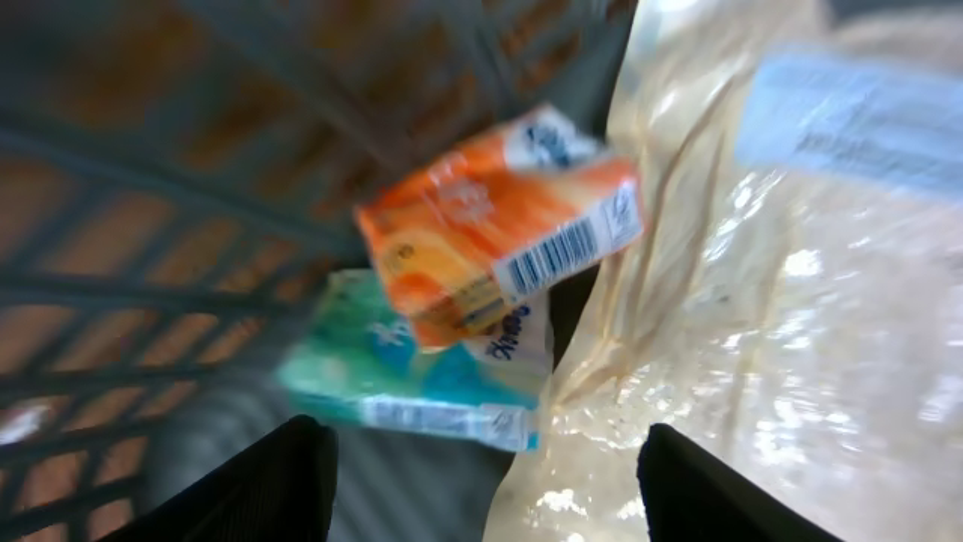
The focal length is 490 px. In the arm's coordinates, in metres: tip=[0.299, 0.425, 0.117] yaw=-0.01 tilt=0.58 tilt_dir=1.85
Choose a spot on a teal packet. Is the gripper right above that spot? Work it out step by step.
Teal packet: pixel (459, 392)
Where the gripper would land: (503, 413)
Error right in the image ~ -0.011 m
Error up in the image ~ 0.005 m
Image right, in the arm's axes = (cos(yaw), sin(yaw)) = (cos(-0.01), sin(-0.01)) = (1.000, -0.010)
Image up, in the arm's axes = (-sin(yaw), cos(yaw)) = (0.010, 1.000)
Move = error right * image right + error up * image up = -0.011 * (1.000, -0.010) + 0.005 * (0.010, 1.000) = (-0.011, 0.005) m
Target = tip + move = (0.299, 0.425) + (-0.011, 0.005) = (0.288, 0.430) m
Length of the move = sqrt((-0.011)**2 + 0.005**2) = 0.012 m
Lined up (within 0.02 m)? 0.012 < 0.02, so yes
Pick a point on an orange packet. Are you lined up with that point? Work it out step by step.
Orange packet: pixel (516, 210)
Where the gripper would land: (503, 413)
Error right in the image ~ 0.004 m
Error up in the image ~ 0.054 m
Image right, in the arm's axes = (cos(yaw), sin(yaw)) = (cos(-0.01), sin(-0.01)) = (1.000, -0.010)
Image up, in the arm's axes = (-sin(yaw), cos(yaw)) = (0.010, 1.000)
Move = error right * image right + error up * image up = 0.004 * (1.000, -0.010) + 0.054 * (0.010, 1.000) = (0.005, 0.054) m
Target = tip + move = (0.299, 0.425) + (0.005, 0.054) = (0.304, 0.479) m
Length of the move = sqrt(0.005**2 + 0.054**2) = 0.054 m
Lined up (within 0.02 m)? 0.054 >= 0.02, so no
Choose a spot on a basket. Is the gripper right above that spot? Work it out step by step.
Basket: pixel (212, 118)
Where the gripper would land: (503, 413)
Error right in the image ~ -0.050 m
Error up in the image ~ 0.063 m
Image right, in the arm's axes = (cos(yaw), sin(yaw)) = (cos(-0.01), sin(-0.01)) = (1.000, -0.010)
Image up, in the arm's axes = (-sin(yaw), cos(yaw)) = (0.010, 1.000)
Move = error right * image right + error up * image up = -0.050 * (1.000, -0.010) + 0.063 * (0.010, 1.000) = (-0.049, 0.064) m
Target = tip + move = (0.299, 0.425) + (-0.049, 0.064) = (0.250, 0.489) m
Length of the move = sqrt((-0.049)**2 + 0.064**2) = 0.081 m
Lined up (within 0.02 m)? 0.081 >= 0.02, so no
